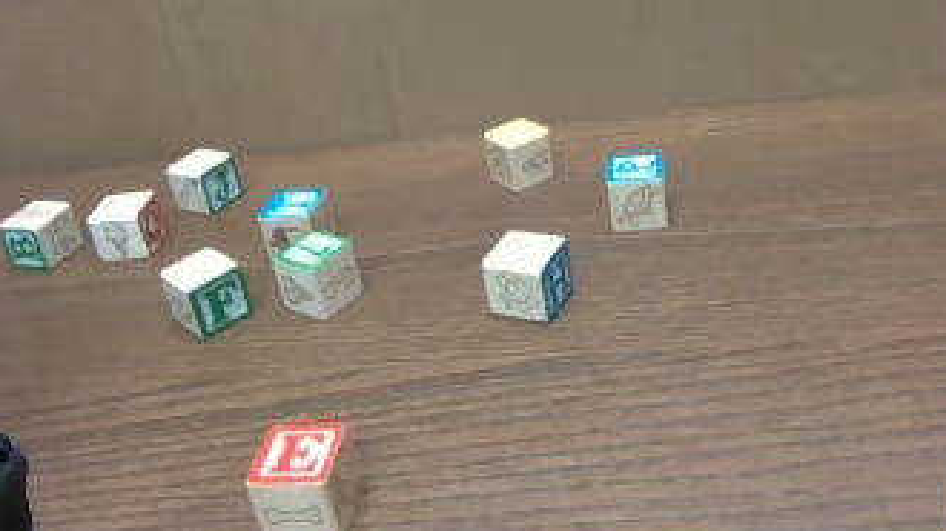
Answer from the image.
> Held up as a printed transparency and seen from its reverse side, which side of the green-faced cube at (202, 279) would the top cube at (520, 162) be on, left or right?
left
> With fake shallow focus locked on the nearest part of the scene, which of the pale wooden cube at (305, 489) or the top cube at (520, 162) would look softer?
the top cube
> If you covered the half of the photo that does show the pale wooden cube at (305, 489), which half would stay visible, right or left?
right
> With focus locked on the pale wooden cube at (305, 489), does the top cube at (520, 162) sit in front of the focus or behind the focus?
behind the focus
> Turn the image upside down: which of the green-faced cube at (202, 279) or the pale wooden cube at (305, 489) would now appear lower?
the green-faced cube
